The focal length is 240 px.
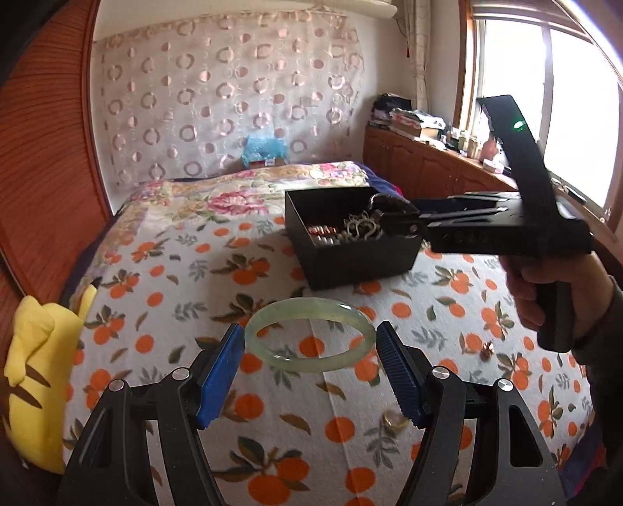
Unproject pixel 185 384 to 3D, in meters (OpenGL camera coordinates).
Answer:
(-0.039, -0.038, -0.061)

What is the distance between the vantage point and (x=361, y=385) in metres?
0.167

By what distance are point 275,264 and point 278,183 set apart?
1059 mm

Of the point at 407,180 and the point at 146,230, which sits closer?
the point at 146,230

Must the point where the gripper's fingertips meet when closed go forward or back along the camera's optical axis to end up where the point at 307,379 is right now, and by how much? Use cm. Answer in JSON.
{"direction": "forward", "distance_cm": 3.9}

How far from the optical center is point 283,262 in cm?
27.2

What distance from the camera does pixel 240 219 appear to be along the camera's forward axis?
34.3 cm

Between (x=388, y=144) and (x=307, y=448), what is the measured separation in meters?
2.146

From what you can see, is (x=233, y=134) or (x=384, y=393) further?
(x=233, y=134)

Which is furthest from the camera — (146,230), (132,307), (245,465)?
(146,230)

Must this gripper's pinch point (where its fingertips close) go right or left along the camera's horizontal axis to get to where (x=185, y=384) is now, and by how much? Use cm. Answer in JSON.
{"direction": "left", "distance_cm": 3.9}

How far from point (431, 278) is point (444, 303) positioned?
40 mm

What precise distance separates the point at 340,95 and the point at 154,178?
177.5 cm

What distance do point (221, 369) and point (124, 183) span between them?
2283mm

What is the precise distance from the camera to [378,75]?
5.514 ft

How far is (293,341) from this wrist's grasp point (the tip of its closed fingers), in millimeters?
73

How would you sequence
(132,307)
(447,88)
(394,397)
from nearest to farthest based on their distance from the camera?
(394,397) → (132,307) → (447,88)

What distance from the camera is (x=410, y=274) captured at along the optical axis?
267 millimetres

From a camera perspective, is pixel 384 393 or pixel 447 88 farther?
pixel 447 88

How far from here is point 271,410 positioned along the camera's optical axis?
0.486ft

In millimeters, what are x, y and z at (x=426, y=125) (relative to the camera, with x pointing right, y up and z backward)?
(854, 1034, -1414)

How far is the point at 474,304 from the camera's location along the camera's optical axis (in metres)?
0.232

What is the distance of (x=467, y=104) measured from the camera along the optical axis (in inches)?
52.04

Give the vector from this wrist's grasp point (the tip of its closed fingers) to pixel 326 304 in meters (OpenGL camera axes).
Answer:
(0.009, 0.012, -0.008)

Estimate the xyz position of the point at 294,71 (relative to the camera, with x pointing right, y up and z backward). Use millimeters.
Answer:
(-141, 1595, -1501)

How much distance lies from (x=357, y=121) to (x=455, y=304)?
2.221 metres

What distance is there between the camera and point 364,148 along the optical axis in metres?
2.134
